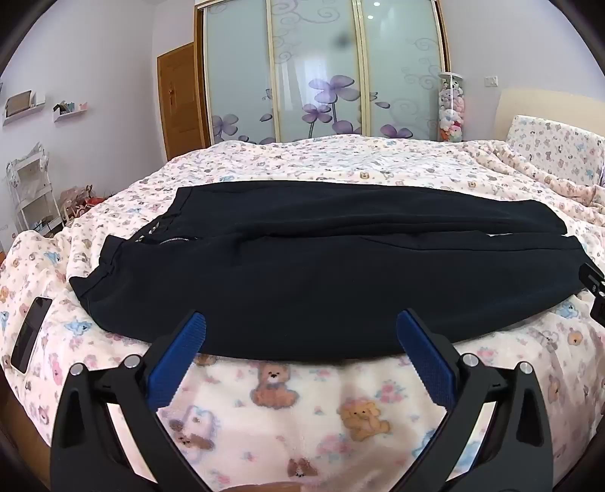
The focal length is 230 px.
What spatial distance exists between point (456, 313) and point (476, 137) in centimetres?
204.1

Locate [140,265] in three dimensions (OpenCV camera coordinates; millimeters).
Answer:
(-211, 23, 250)

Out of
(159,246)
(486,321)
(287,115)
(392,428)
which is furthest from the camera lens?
(287,115)

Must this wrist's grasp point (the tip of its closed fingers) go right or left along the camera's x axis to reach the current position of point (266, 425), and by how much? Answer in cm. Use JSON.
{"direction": "left", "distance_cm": 2.2}

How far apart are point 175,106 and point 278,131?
1.747 m

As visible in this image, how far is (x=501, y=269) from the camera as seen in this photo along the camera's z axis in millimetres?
214

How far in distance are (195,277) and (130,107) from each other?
10.431ft

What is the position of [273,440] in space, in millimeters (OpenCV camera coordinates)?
(-17, 115, 102)

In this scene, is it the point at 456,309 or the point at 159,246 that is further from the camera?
the point at 159,246

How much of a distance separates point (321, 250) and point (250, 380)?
0.554 feet

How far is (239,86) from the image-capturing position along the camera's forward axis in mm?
1844

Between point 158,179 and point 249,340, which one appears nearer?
point 249,340

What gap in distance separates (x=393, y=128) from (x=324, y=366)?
2312 millimetres

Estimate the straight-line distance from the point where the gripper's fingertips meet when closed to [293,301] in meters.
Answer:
0.074

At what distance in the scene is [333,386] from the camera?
13.6 centimetres

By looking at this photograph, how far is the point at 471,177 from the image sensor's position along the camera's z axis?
1.936 feet

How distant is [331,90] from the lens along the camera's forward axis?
5.899 ft

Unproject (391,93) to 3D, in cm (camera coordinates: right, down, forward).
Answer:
(84.0, -145.0, 173.1)

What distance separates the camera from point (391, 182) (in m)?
0.502

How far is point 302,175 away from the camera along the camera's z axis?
0.580 meters

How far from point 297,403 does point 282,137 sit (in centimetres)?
229.7

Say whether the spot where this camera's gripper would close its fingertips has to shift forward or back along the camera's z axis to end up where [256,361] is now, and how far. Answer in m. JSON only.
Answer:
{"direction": "forward", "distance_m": 0.025}

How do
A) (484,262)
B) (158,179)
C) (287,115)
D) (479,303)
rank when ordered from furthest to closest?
(287,115) → (158,179) → (484,262) → (479,303)

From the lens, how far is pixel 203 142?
2.149 meters

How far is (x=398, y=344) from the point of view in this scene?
152 millimetres

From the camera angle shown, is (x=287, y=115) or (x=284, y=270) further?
(x=287, y=115)

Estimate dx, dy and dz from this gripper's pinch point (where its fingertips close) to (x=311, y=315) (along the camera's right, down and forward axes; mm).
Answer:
(7, 22, 58)
